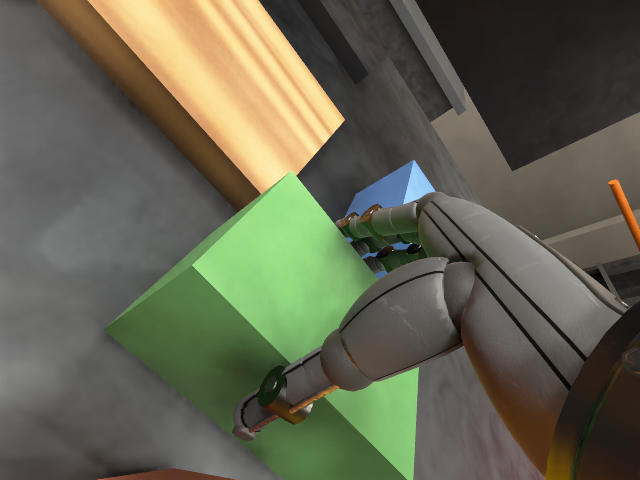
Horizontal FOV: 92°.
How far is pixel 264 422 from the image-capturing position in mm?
105

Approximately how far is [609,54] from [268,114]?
1.742 feet

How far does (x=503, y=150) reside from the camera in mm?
572

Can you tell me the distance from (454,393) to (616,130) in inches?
173.11

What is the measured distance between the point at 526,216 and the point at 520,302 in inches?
193.31

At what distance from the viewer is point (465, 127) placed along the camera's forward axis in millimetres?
3744

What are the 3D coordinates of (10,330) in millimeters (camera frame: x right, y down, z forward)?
(-124, 36, 124)

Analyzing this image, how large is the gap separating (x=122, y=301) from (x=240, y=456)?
4.11 inches

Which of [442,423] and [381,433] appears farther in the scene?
[442,423]

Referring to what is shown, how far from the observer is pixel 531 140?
1.797 feet

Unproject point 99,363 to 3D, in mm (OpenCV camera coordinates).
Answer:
(-100, 56, 140)

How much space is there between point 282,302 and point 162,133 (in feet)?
0.533

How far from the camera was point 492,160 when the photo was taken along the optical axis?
3864mm

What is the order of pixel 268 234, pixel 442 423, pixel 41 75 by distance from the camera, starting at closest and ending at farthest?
pixel 268 234 < pixel 41 75 < pixel 442 423

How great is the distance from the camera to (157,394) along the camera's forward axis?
0.152 metres

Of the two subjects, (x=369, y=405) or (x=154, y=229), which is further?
(x=154, y=229)

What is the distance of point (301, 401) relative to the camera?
0.321ft

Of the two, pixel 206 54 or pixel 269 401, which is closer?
pixel 269 401

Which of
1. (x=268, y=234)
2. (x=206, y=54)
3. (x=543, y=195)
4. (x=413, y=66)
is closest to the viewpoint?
(x=268, y=234)

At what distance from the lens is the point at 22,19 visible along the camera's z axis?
173 mm

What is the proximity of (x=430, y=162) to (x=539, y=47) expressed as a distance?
26.6cm

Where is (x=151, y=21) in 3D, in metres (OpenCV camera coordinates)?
(-0.110, -0.143, 0.202)

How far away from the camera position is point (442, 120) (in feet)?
12.401
